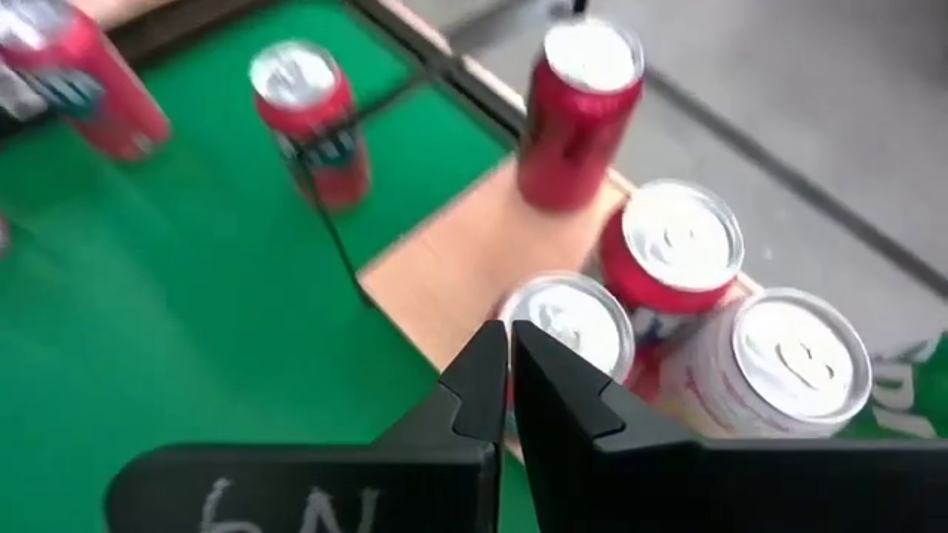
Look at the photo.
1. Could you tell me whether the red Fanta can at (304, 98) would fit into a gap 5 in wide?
Yep.
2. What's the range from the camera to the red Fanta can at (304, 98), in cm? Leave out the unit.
30.7
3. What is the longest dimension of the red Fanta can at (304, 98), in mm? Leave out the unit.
129
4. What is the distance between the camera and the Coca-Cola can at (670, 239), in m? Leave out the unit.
0.214
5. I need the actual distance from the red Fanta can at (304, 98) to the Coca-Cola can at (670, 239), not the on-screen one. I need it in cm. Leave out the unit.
23.6
